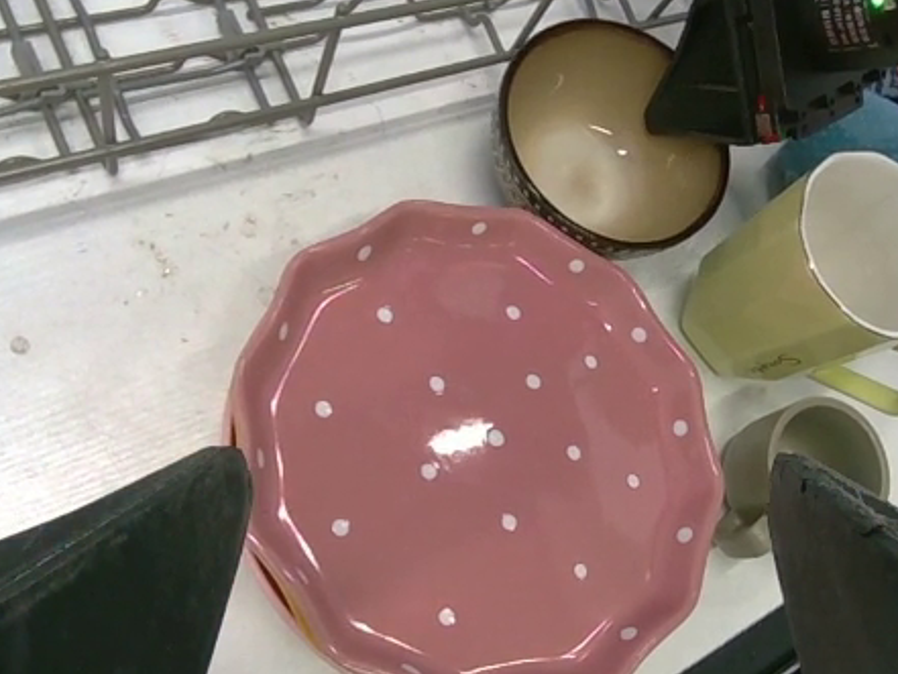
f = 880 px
Input: To grab the small grey mug @ <839, 434>, should the operator jog the gripper to the left or right, as seen in the camera image?
A. left
B. right
Output: B. right
Input: If this photo were cropped to just its right half, would most of the small grey mug @ <839, 434> survive the crop?
A. no
B. yes
Output: B. yes
